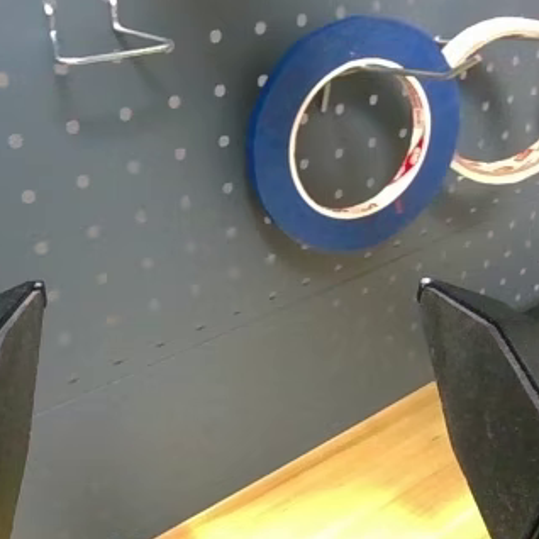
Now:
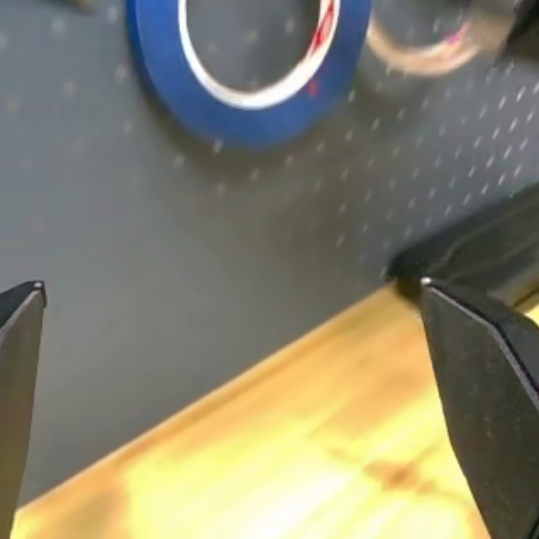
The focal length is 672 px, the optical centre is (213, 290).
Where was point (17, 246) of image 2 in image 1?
[135, 330]
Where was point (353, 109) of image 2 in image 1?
[430, 210]
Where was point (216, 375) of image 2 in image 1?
[294, 445]
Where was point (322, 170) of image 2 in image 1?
[398, 263]
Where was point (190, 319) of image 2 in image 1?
[274, 394]
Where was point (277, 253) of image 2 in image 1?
[354, 336]
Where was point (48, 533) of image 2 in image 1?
out of view
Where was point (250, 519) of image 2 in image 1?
out of view
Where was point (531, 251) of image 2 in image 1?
out of view
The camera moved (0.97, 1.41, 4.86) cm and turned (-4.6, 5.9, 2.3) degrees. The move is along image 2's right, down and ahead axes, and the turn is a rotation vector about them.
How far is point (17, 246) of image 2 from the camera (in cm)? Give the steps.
Same point in image 1: (135, 330)
Lens distortion: small
Corrected for the turn = (135, 330) rotated by (4.6, -5.9, -2.3) degrees = (65, 281)
Parallax in x = 65 − 17 = 48 px
Pixels from centre = 65 − 213 = -148 px
Depth = (focal length × move right − pixels from centre × move ahead) / parallax = (672 × 0.97 − (-148) × 4.86) / 48 = (651.84 − (-719.28)) / 48 = 1371.12 / 48 = 28.6 cm
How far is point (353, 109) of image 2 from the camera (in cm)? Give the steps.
Same point in image 1: (430, 210)
Lens distortion: small
Corrected for the turn = (430, 210) rotated by (4.6, -5.9, -2.3) degrees = (354, 150)
Parallax in y = 150 − 109 = 41 px
Pixels from centre = 150 − 290 = -140 px
Depth = (focal length × move down − pixels from centre × move ahead) / parallax = (672 × 1.41 − (-140) × 4.86) / 41 = (947.52 − (-680.4)) / 41 = 1627.92 / 41 = 39.7 cm
